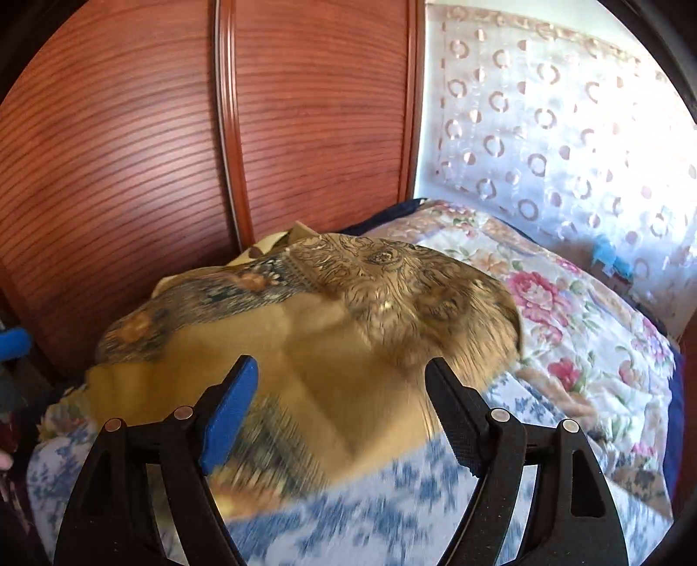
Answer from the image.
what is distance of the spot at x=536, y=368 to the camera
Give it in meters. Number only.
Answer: 0.48
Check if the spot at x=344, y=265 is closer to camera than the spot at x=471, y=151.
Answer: yes
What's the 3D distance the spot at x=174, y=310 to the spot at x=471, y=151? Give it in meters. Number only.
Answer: 1.95
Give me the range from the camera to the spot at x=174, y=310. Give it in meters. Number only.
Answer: 0.17
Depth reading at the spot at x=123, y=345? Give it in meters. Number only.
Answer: 0.15
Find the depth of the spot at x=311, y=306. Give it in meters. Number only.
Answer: 0.18
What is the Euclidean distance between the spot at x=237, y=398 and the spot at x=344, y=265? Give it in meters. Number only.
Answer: 0.14
